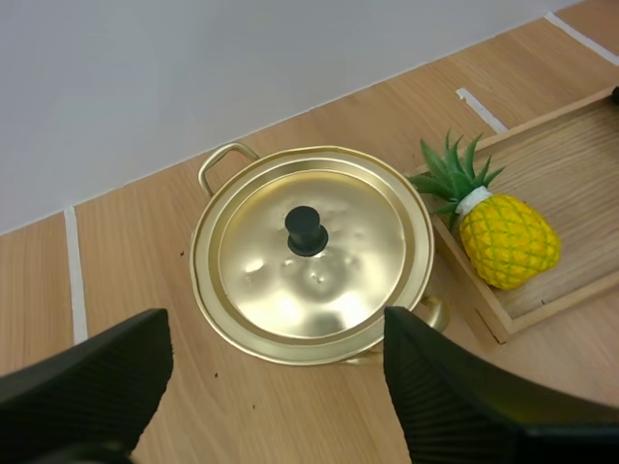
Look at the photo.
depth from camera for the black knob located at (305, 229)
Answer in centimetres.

23.7 cm

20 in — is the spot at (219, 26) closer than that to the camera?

Yes

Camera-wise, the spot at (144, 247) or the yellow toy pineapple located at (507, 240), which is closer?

The yellow toy pineapple located at (507, 240)

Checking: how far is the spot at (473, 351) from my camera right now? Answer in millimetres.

283 mm

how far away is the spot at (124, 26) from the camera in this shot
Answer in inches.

11.6 in

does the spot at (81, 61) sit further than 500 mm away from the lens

No

